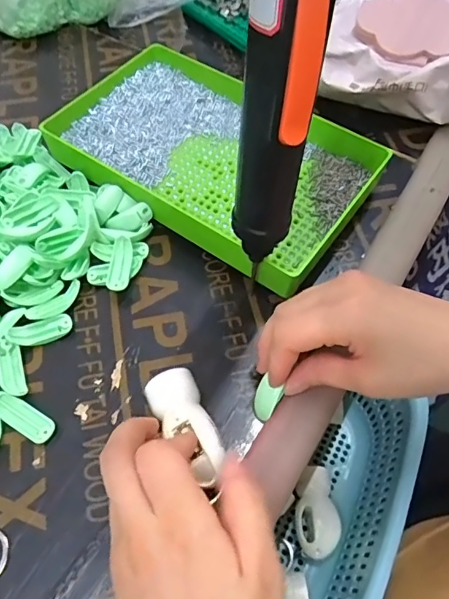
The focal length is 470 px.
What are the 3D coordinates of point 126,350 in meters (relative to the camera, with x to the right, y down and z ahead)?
(-0.067, 0.034, 0.322)

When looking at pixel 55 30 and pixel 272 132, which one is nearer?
pixel 272 132

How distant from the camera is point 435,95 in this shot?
39.7 cm

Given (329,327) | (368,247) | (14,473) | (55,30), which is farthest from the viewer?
(55,30)

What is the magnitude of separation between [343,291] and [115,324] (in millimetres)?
162

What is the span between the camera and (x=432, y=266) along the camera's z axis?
722mm

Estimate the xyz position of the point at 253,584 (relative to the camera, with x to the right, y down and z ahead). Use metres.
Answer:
(0.012, 0.117, 0.198)

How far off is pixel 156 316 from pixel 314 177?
6.80 inches

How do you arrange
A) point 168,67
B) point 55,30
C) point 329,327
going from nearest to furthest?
point 329,327
point 168,67
point 55,30

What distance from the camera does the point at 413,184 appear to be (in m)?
0.39

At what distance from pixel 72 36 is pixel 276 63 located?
0.41m

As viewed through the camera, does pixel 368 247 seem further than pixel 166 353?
Yes

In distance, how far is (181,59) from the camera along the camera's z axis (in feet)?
1.41

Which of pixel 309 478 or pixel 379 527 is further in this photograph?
pixel 309 478

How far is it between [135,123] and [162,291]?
155 mm

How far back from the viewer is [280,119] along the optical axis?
0.666 ft

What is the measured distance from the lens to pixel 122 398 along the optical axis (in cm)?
30.6

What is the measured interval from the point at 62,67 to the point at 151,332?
0.32 m

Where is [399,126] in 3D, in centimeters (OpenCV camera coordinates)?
(16.0, -15.9, 43.4)

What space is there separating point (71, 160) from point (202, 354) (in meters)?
0.20

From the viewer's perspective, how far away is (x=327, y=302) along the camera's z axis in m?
0.25

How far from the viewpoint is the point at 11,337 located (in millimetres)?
312

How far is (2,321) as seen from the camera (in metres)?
0.31
